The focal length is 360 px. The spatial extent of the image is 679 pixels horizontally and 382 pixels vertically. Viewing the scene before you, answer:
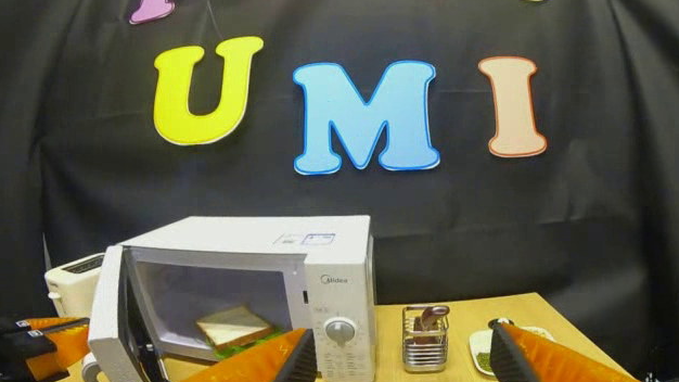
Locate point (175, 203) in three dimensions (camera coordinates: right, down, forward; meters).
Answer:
(-0.452, 0.039, 0.880)

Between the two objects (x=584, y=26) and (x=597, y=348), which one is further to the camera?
(x=584, y=26)

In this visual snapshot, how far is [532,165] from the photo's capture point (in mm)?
791

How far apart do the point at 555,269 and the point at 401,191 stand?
19.09 inches

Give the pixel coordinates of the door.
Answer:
(106,313)

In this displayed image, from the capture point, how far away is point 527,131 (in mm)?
792

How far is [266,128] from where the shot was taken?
0.852 meters

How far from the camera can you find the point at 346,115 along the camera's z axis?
2.740ft

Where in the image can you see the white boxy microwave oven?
(267, 283)

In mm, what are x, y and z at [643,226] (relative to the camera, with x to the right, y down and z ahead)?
(811, 115, 673)

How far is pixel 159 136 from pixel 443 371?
0.918 meters

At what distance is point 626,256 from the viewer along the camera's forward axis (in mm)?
705

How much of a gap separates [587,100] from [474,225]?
51.6 cm

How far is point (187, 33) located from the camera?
85.7 centimetres

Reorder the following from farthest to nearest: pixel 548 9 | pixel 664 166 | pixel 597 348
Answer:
pixel 548 9 > pixel 664 166 > pixel 597 348

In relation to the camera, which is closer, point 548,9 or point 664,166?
point 664,166

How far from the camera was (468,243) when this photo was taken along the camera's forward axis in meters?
0.814

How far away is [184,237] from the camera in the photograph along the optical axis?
56.9 cm

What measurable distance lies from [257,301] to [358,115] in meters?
0.532
